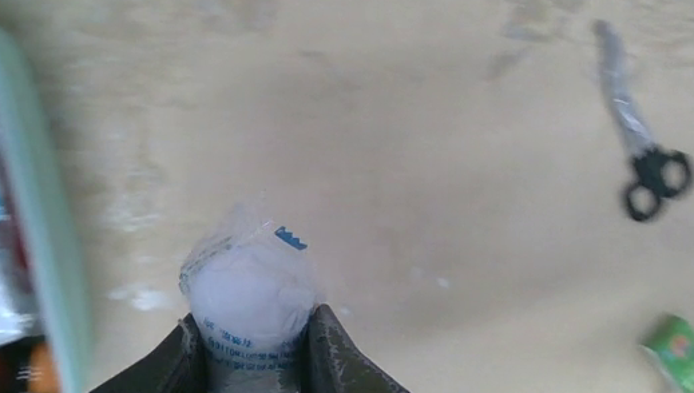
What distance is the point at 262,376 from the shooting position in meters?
0.128

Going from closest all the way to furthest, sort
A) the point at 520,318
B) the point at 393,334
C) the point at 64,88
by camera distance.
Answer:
the point at 64,88
the point at 393,334
the point at 520,318

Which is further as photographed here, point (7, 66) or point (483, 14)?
point (483, 14)

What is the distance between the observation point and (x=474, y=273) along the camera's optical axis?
40.2 cm

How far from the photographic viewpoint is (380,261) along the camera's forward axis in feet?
1.242

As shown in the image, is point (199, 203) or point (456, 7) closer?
point (199, 203)

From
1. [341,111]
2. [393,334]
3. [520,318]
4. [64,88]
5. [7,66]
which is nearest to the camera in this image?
[7,66]

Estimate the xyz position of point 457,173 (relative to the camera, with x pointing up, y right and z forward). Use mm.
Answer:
(15, 73, 392)

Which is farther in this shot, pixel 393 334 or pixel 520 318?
pixel 520 318

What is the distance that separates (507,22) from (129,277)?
11.54 inches

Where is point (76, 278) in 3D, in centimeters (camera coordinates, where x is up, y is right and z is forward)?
(-4.4, -14.7, 29.7)

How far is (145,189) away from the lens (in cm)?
32.7

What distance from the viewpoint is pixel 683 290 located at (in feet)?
1.517

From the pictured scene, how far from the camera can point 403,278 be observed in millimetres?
385

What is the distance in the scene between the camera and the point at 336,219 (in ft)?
1.203

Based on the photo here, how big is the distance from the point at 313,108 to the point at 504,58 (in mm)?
137

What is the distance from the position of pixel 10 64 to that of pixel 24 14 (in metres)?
0.064

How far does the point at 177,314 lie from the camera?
0.338 meters

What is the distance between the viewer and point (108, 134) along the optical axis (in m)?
0.318

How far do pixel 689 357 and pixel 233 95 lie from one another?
0.384m

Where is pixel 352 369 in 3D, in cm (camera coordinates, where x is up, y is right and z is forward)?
(-3.1, 0.1, 10.3)

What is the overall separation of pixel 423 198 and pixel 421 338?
0.313ft

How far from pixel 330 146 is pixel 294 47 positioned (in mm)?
64
